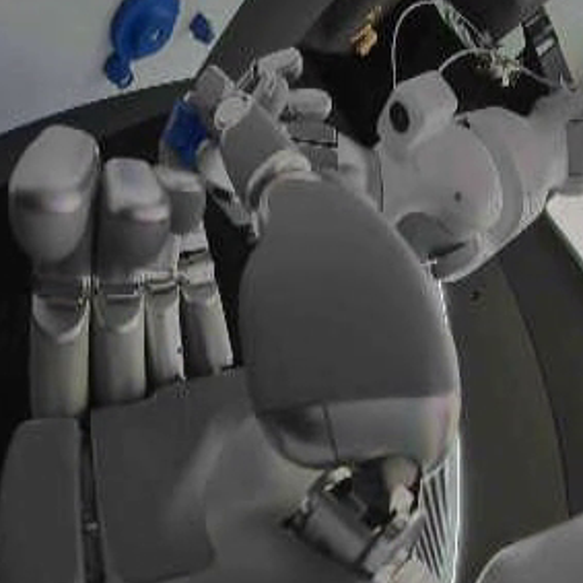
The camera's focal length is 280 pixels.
[INFO] greater camera distance (pixel (x=93, y=11), pixel (x=114, y=77)): pixel (x=114, y=77)
[INFO] pixel (x=225, y=7) vs pixel (x=211, y=54) farther: pixel (x=211, y=54)
[INFO] pixel (x=60, y=17) range from camera: 86 millimetres
[INFO] pixel (x=248, y=13) observed depth: 275 millimetres
[INFO] 3D distance between pixel (x=114, y=77) and pixel (x=211, y=54): 188 millimetres
[INFO] distance from camera to pixel (x=322, y=27): 1096 millimetres
